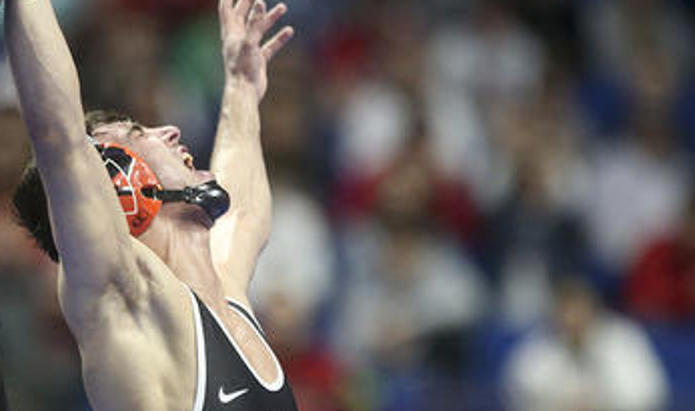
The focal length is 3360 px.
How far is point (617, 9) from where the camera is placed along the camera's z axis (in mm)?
26157

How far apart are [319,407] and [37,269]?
5.57 feet

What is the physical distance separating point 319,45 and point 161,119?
4565 mm

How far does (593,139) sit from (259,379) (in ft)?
49.1

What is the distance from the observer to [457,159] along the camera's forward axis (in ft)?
73.7

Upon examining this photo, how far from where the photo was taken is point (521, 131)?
22436mm

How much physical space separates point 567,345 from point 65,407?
150 inches

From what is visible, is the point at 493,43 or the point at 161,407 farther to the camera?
the point at 493,43

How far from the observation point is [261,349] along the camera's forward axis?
9.38 meters

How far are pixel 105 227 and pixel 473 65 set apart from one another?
52.7 ft

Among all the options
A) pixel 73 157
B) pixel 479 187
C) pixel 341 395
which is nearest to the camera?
pixel 73 157

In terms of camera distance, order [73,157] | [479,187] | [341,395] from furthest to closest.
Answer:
[479,187]
[341,395]
[73,157]

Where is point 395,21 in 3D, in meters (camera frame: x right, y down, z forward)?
(0.34, -1.29, 23.49)

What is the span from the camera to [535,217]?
21455 millimetres

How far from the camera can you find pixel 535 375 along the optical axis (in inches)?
755

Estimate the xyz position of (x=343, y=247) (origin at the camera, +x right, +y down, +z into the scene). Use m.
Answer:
(-0.02, 0.26, 20.57)

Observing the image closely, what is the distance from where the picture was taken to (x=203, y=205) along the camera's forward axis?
9407 millimetres

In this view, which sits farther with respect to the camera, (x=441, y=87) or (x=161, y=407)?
(x=441, y=87)

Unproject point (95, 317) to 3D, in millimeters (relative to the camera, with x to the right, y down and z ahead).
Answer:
(-629, 279, 8372)

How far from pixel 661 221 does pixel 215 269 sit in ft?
44.0

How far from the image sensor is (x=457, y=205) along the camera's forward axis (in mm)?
21725

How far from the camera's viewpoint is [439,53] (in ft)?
78.3

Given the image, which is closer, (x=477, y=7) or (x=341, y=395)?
(x=341, y=395)
